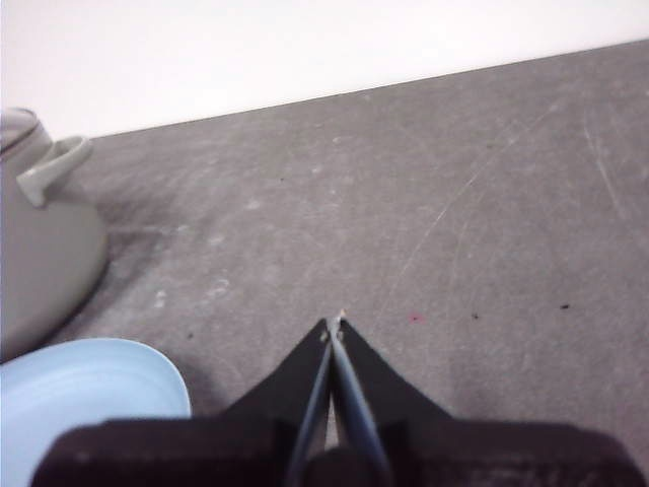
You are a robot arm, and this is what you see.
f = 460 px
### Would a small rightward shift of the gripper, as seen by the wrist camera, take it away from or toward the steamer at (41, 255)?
away from

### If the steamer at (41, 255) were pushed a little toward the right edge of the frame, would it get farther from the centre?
no

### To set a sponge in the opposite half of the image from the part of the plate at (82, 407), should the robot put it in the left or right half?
right

